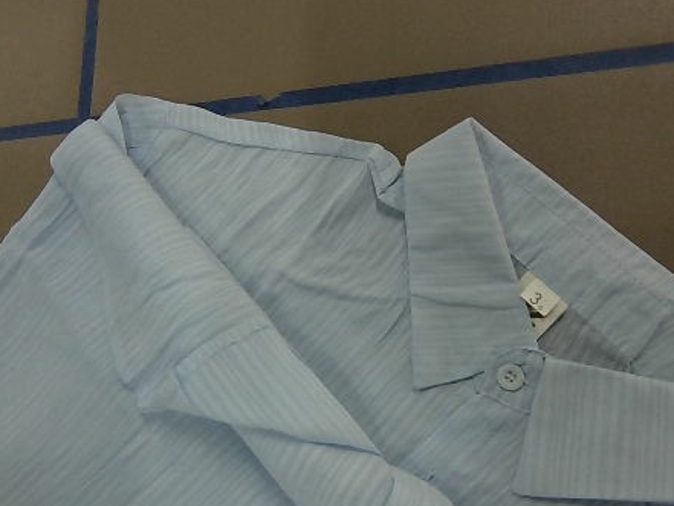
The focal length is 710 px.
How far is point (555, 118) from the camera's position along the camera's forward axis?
35.7 cm

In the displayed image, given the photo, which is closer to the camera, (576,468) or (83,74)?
(576,468)

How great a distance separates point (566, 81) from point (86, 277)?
290mm

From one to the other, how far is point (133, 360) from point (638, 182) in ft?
0.902

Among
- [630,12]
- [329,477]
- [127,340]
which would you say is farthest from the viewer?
[127,340]

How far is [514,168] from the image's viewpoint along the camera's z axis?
0.355 m

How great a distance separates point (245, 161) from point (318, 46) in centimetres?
7.7

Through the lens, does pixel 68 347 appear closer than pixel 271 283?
No

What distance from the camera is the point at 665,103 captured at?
0.342 m

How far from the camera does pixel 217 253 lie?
399mm

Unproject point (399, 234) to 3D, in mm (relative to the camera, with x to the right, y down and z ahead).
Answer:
(32, -9, 365)

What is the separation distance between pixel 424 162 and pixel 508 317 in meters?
0.090

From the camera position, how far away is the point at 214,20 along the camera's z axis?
0.432 m

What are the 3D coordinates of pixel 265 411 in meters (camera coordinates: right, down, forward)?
(-0.035, 0.078, 0.346)

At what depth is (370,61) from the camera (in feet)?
1.290

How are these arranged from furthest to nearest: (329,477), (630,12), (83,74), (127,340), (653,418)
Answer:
(83,74), (127,340), (630,12), (329,477), (653,418)

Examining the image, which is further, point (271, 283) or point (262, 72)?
point (262, 72)

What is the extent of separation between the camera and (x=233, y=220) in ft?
1.310

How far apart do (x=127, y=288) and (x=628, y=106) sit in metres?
0.276

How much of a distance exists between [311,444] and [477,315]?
4.02 inches

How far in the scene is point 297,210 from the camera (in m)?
0.387

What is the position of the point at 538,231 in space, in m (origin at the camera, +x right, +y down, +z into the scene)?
(0.097, -0.010, 0.345)

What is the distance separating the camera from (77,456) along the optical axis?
1.299ft
